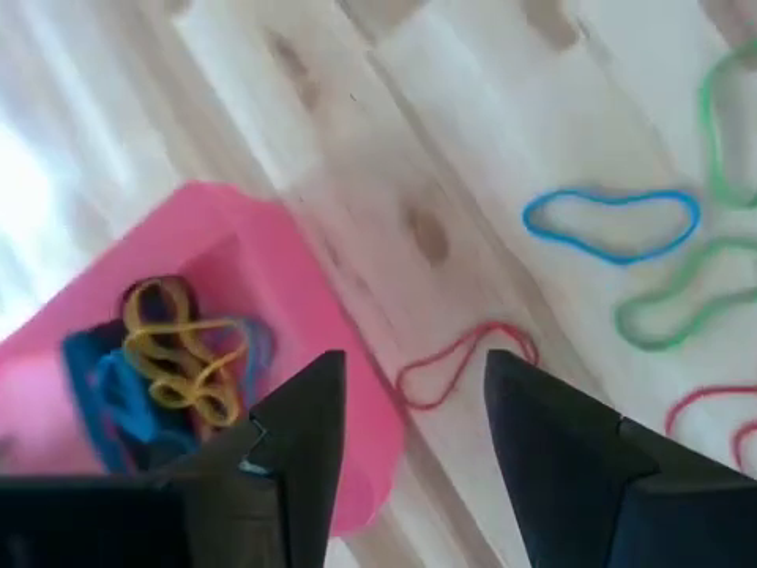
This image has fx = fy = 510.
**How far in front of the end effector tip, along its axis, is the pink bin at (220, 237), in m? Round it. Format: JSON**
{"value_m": 0.21}

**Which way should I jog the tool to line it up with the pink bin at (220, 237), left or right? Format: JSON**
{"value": "left"}

